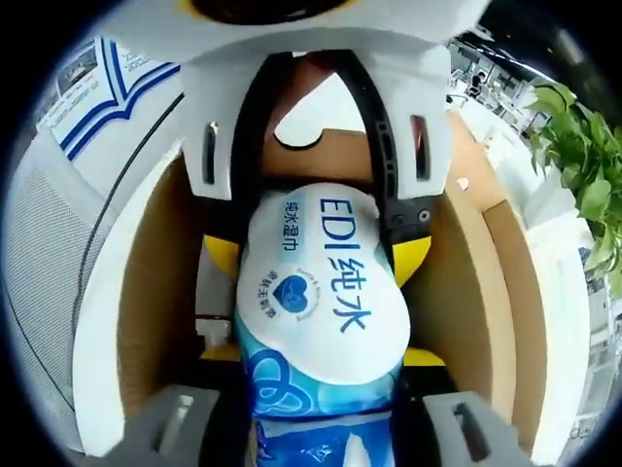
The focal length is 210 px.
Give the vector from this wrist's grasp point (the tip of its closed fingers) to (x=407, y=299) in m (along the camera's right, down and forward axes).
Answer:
(0.043, -0.024, -0.008)

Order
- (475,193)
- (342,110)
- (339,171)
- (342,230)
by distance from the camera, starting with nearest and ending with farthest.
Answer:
1. (342,230)
2. (339,171)
3. (475,193)
4. (342,110)

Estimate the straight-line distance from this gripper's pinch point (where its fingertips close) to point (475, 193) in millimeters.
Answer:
177

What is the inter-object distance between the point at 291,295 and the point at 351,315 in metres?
0.026

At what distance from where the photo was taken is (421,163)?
6.8 cm

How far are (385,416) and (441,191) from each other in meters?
0.100

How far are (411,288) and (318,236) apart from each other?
2.68 inches

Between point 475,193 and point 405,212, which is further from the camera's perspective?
point 475,193

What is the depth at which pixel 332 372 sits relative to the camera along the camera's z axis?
67 millimetres

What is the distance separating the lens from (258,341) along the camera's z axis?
7.4cm

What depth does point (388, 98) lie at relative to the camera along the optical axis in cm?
5.0

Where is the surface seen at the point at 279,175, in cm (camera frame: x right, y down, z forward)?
(-2.8, -4.8, 12.5)

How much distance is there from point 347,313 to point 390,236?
38mm

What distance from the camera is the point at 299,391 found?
0.064 metres

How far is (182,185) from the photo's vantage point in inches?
3.88

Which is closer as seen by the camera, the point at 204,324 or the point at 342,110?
the point at 204,324

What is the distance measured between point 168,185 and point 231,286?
7.3 cm

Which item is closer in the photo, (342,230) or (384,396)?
(384,396)

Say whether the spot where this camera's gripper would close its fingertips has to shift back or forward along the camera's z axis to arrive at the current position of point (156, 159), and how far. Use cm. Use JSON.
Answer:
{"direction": "forward", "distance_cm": 13.1}

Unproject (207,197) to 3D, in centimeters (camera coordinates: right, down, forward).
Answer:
(-5.1, -2.4, 7.9)

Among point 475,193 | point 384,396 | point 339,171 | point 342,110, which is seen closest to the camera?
point 384,396

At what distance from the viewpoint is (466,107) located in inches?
18.15

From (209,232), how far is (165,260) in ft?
0.108

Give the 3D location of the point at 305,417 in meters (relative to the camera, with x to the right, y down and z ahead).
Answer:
(-0.006, 0.067, 0.061)

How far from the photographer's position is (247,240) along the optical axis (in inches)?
3.90

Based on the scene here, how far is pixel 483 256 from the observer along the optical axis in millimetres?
93

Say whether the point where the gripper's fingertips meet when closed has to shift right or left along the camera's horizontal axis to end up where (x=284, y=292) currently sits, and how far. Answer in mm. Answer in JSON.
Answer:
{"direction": "left", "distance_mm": 27}
